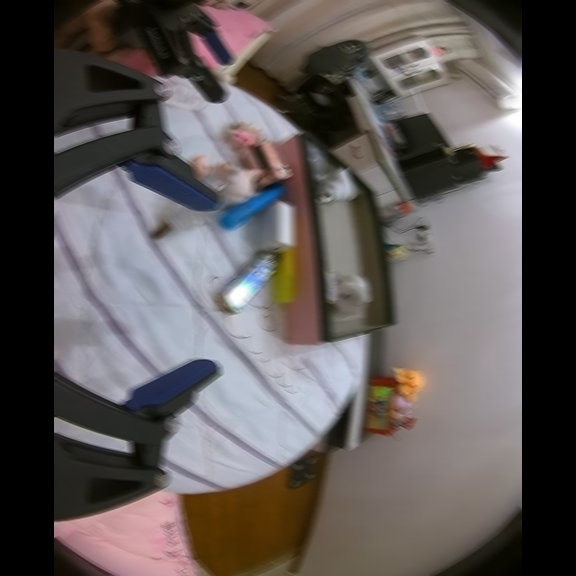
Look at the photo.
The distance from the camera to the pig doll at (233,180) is 190 mm.
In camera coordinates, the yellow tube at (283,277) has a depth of 237 mm.
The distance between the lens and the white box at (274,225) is 224 mm.
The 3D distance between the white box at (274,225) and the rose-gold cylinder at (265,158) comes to 85 mm.
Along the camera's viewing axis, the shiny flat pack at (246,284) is 206 mm out.
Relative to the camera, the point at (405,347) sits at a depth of 1139 mm.
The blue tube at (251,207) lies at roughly 216 mm from the camera.
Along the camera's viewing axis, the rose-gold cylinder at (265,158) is 227 mm out.
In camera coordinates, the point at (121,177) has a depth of 140 mm.
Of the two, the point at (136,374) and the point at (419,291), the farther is the point at (419,291).
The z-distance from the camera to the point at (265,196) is 232 mm.
